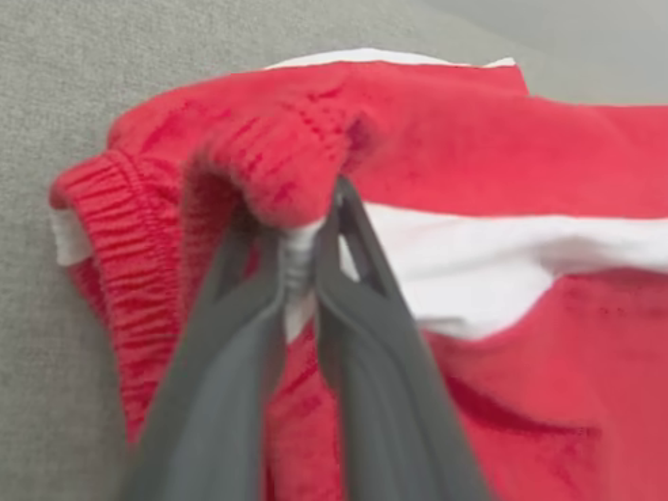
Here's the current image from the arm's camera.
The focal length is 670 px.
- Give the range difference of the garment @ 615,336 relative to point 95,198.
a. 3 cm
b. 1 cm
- a
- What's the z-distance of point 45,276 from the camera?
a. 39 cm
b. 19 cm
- b
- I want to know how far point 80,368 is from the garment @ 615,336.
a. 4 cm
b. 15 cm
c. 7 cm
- b
